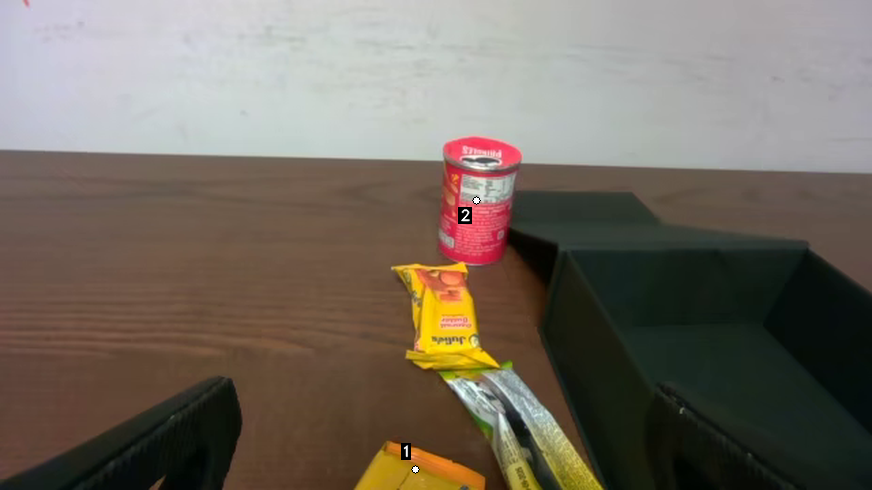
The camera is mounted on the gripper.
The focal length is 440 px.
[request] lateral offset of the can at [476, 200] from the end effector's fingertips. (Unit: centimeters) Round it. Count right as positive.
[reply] 3
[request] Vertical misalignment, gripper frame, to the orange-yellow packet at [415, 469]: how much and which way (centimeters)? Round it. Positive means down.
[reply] 13
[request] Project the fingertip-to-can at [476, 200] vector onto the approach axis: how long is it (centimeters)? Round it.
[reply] 29
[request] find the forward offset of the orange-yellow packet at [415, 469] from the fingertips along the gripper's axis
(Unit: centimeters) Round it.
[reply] 8
